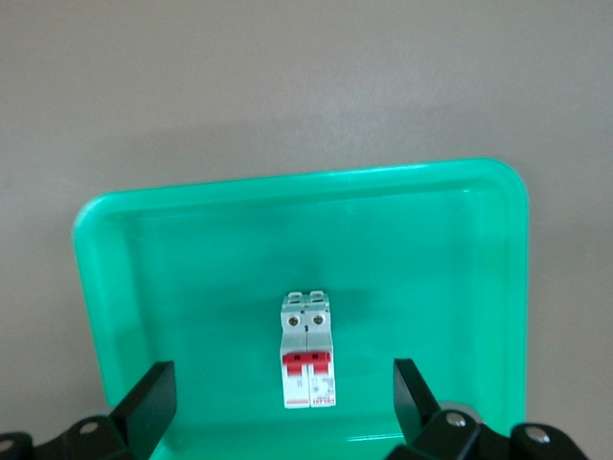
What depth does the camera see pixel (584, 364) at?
317 millimeters from the camera.
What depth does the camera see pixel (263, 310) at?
309 millimeters from the camera.
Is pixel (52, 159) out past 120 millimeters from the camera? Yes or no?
yes
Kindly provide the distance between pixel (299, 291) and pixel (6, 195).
Roughly 246 millimeters.
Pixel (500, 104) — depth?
The depth is 277 millimeters.
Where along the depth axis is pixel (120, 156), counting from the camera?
I'd say 286 millimeters.
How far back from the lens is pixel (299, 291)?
Looks like 305 millimeters.
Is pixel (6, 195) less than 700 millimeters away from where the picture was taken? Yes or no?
yes
